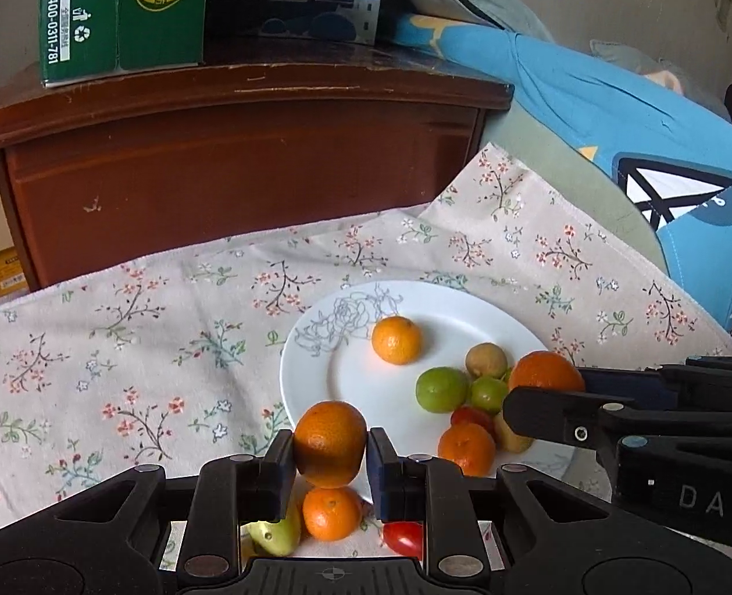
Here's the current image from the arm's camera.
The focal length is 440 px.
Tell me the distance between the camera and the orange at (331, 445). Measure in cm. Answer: In this image, the depth of the orange at (331, 445) is roughly 13.5 centimetres.
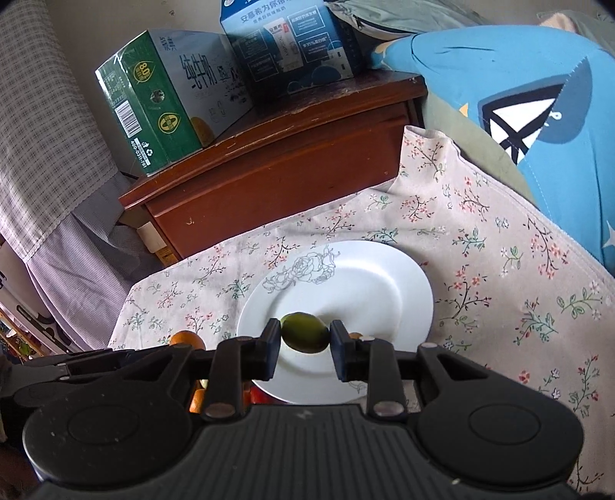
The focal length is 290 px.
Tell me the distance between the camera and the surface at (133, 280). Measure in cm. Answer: In this image, the depth of the surface at (133, 280) is roughly 59.8 centimetres.
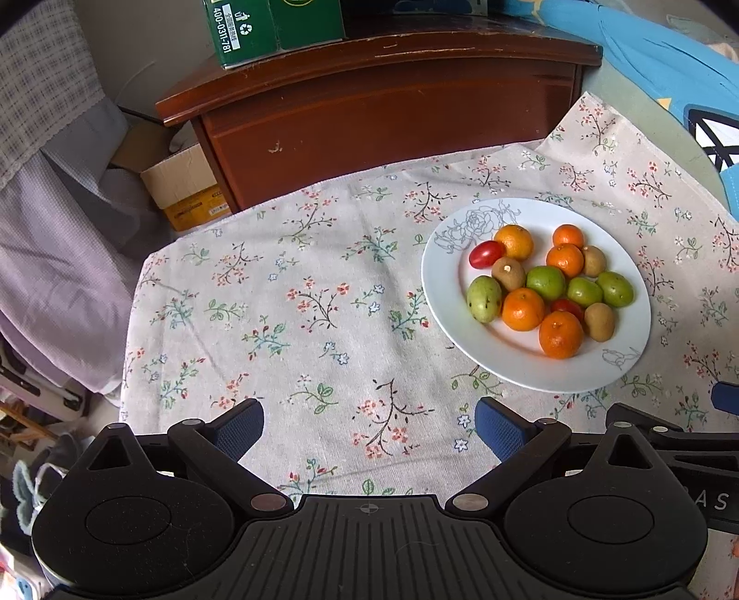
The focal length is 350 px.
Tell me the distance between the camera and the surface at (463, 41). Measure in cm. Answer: In this image, the depth of the surface at (463, 41) is roughly 23.6 centimetres.
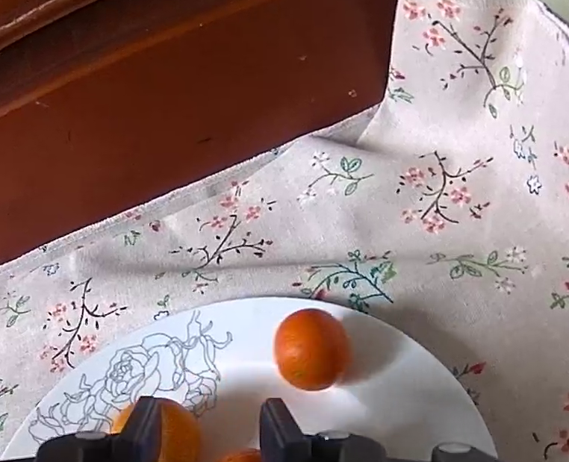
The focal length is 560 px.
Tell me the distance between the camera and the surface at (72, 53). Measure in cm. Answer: In this image, the depth of the surface at (72, 53) is roughly 25.2 centimetres.
